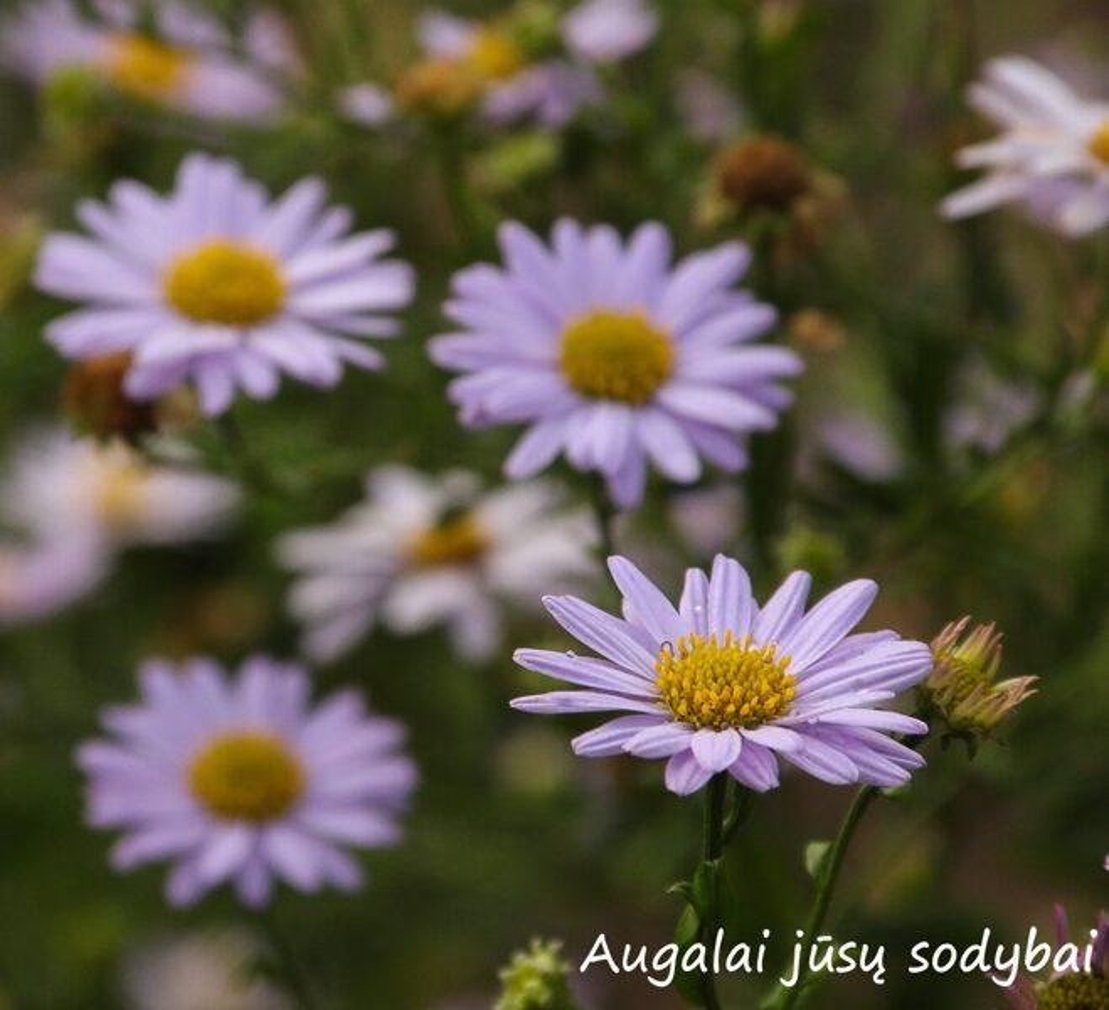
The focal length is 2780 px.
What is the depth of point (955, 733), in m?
0.249
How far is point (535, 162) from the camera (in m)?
0.351
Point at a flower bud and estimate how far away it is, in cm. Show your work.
Location: (971, 680)
Edge pixels: (960, 620), (983, 734)
Span in pixels = sqrt((983 - 960)^2 + (734 - 620)^2) = 116 px
Physical span: about 1.0 cm
Depth = focal length * physical span / span in pixels = 2780 * 1.0 / 116 = 24.0 cm
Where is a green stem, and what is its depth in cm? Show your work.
Location: (712, 855)
Edge pixels: (709, 1009), (716, 775)
Span in pixels = sqrt((716 - 709)^2 + (1009 - 775)^2) = 234 px
Physical span: about 2.0 cm
Depth = focal length * physical span / span in pixels = 2780 * 2.0 / 234 = 23.8 cm
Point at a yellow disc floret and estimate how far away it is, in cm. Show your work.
Location: (724, 680)
Edge pixels: (655, 670), (795, 689)
Span in pixels = sqrt((795 - 655)^2 + (689 - 670)^2) = 141 px
Physical span: about 1.3 cm
Depth = focal length * physical span / span in pixels = 2780 * 1.3 / 141 = 25.6 cm
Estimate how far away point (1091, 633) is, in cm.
35.9
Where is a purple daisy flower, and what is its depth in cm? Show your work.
Location: (736, 680)
Edge pixels: (517, 653), (924, 724)
Span in pixels = sqrt((924 - 517)^2 + (724 - 653)^2) = 413 px
Physical span: about 3.7 cm
Depth = focal length * physical span / span in pixels = 2780 * 3.7 / 413 = 24.9 cm
